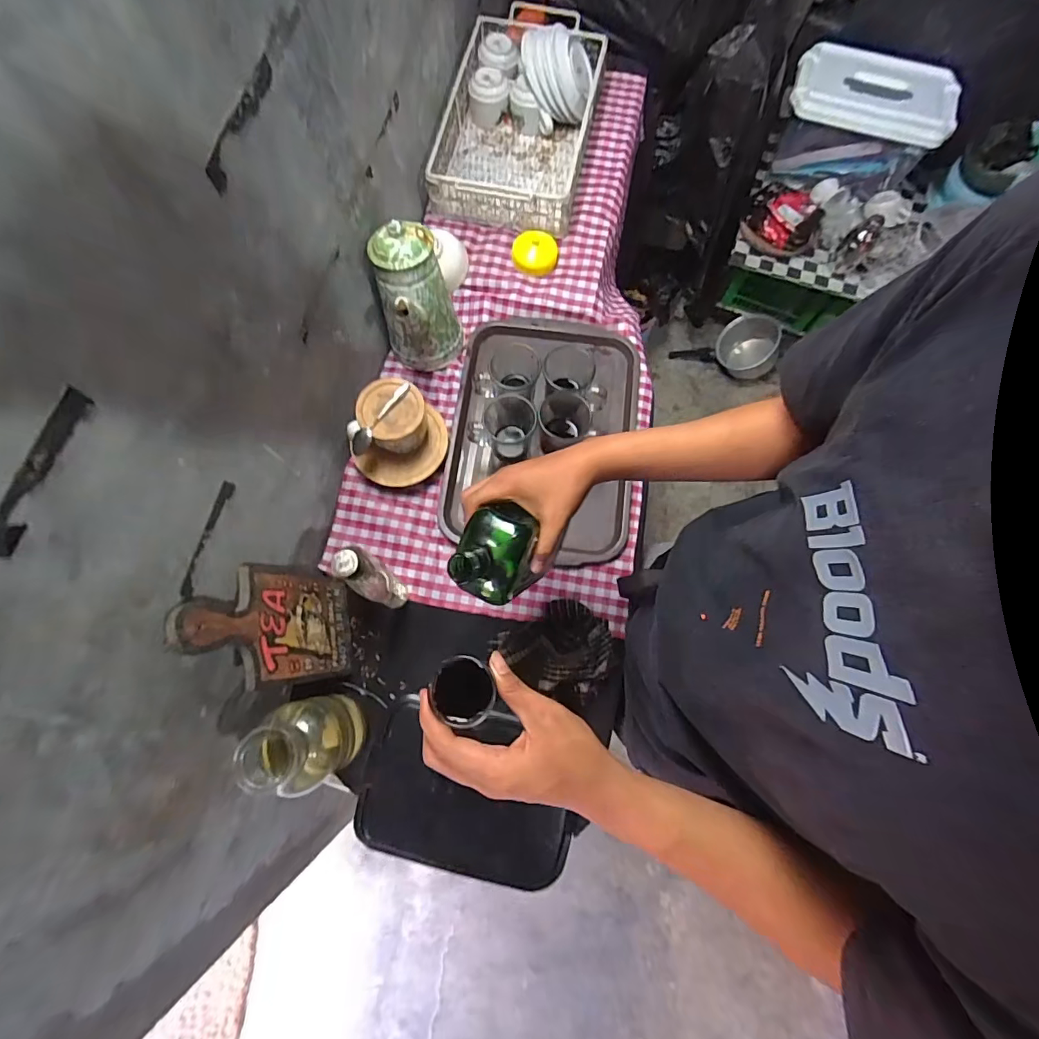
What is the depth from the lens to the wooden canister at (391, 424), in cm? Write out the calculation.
Edges: (392, 378), (392, 453)
Actual size parallel to the image plane ~ 11.7 cm
Apparent size = 453 - 378 = 75 px
Focal length ~ 470 px
Depth = focal length * actual size / apparent size = 470 * 11.7 / 75 = 73.3 cm
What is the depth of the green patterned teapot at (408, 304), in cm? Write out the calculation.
Edges: (390, 220), (436, 371)
Actual size parallel to the image plane ~ 25.0 cm
Apparent size = sqrt((436 - 390)**2 + (371 - 220)**2) = 158 px
Depth = focal length * actual size / apparent size = 470 * 25.0 / 158 = 74.4 cm
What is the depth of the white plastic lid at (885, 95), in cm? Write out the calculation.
Edges: (795, 77), (957, 114)
Actual size parallel to the image plane ~ 43.3 cm
Apparent size = sqrt((957 - 795)**2 + (114 - 77)**2) = 166 px
Depth = focal length * actual size / apparent size = 470 * 43.3 / 166 = 122.6 cm
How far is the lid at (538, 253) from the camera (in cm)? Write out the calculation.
Edges: (511, 253), (559, 253)
Actual size parallel to the image plane ~ 8.7 cm
Apparent size = 559 - 511 = 48 px
Depth = focal length * actual size / apparent size = 470 * 8.7 / 48 = 85.2 cm
